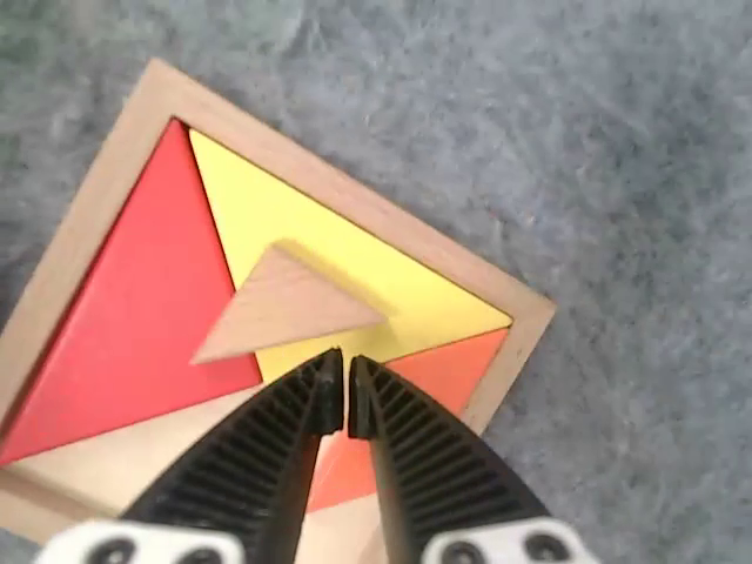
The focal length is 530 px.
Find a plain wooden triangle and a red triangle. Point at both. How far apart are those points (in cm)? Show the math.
Plain wooden triangle: pixel (288, 310), depth ≈ 13.9 cm
Red triangle: pixel (131, 341), depth ≈ 13.5 cm
Offset across the image ≈ 4.0 cm
Depth offset = 13.9 - 13.5 = 0.4 cm
Distance = √(offset across the image² + depth offset²) = √(4.0² + 0.4²) = 4.0 cm
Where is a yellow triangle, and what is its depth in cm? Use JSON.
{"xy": [354, 260], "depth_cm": 14.2}
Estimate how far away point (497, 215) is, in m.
0.152
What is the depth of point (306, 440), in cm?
10.1
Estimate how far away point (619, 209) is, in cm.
15.6
